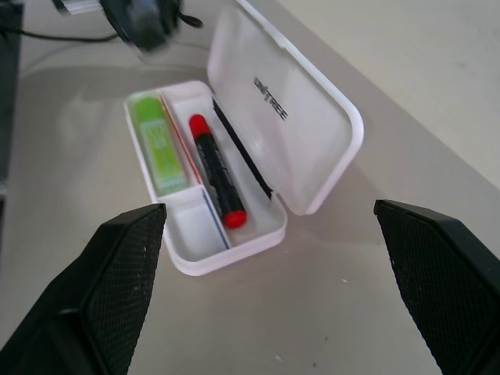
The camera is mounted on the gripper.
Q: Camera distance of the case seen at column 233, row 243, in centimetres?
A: 22.3
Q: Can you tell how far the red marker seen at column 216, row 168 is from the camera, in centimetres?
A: 24.5
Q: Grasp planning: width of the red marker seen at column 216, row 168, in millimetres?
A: 15
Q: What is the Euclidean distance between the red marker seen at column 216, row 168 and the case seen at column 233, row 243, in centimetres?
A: 6.2
